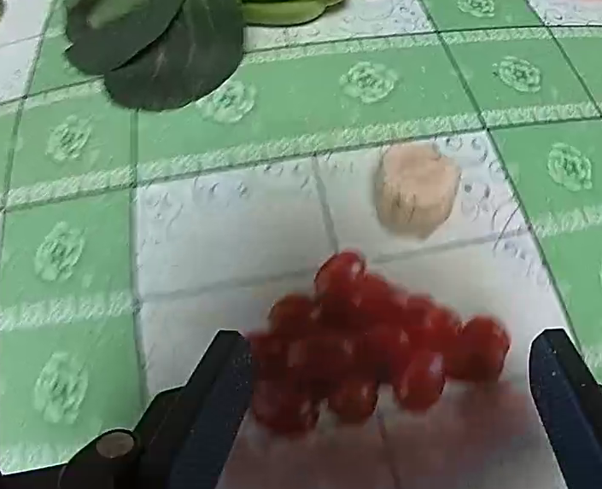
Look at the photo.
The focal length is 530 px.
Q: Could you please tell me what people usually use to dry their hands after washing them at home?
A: A hand towel
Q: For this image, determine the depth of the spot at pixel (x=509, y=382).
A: 14.9 cm
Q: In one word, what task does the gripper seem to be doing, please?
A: Grasping
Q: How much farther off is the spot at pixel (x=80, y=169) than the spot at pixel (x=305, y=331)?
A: 3.4 cm
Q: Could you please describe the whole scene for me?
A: A dark two-fingered gripper reaches over a table covered with a green and white patterned cloth. Between its fingers is a cluster of shiny, round red fruits, with a pale beige chunk lying just beyond them. Dark green leaves and part of a lighter green item are visible at the top edge.
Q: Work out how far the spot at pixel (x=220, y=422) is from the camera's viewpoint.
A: 10.0 cm
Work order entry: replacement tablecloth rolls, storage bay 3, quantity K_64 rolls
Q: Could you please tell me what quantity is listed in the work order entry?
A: The listed quantity is K_64 rolls.
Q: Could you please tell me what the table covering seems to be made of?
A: It seems to be made of plastic or vinyl with a printed pattern.
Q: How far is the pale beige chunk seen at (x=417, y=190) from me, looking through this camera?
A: 16.2 cm
